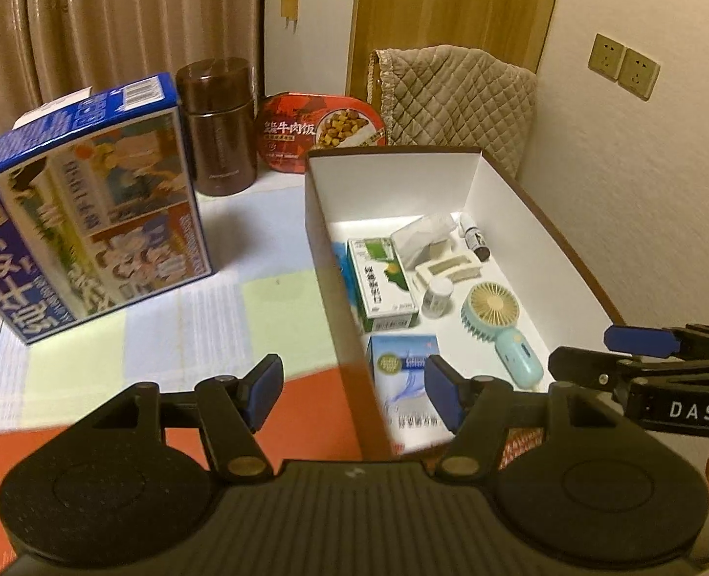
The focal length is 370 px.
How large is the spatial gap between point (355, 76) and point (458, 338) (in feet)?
1.608

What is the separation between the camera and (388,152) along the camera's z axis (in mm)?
426

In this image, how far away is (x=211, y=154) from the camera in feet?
1.530

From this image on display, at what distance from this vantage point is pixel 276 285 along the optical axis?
41.8 cm

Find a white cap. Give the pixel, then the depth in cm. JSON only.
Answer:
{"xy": [466, 222], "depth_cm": 48.9}

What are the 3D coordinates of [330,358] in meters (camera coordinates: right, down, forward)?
(-0.024, 0.071, 0.366)

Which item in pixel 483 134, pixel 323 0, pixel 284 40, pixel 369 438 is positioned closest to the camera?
pixel 369 438

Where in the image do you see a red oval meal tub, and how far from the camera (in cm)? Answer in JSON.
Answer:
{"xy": [323, 131], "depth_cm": 52.3}

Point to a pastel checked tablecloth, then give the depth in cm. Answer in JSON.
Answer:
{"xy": [168, 324], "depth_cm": 36.8}

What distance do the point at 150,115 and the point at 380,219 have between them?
0.335m

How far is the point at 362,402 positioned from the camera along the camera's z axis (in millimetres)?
268

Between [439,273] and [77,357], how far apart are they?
0.434 m

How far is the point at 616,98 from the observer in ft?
1.800

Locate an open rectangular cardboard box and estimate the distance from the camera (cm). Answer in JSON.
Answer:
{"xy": [531, 209], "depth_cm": 38.0}

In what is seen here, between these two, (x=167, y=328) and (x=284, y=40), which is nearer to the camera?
(x=167, y=328)

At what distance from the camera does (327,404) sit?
0.333 m

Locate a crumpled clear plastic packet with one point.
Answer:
[423,235]

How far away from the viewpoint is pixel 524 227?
39.8cm

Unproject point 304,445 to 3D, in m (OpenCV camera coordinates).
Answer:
(-0.044, 0.142, 0.304)

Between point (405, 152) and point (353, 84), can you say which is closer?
point (405, 152)

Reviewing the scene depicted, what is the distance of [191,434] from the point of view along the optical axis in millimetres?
294

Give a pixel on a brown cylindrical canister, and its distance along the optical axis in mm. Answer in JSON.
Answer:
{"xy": [219, 125], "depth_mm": 441}

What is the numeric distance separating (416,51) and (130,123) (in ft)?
1.671
